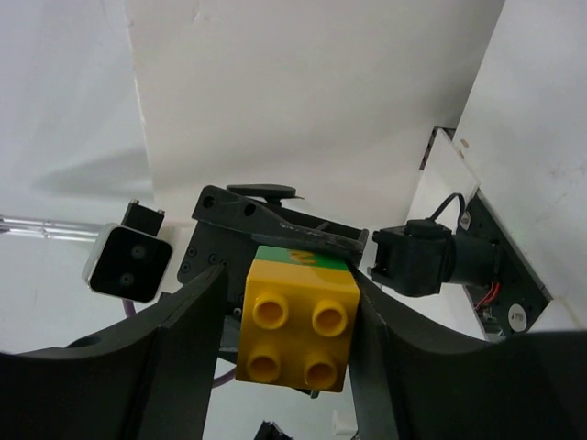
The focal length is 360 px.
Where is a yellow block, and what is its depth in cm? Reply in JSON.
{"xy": [300, 293], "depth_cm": 10.8}
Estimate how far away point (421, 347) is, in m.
0.06
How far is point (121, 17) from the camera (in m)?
0.60
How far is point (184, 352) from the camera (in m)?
0.09
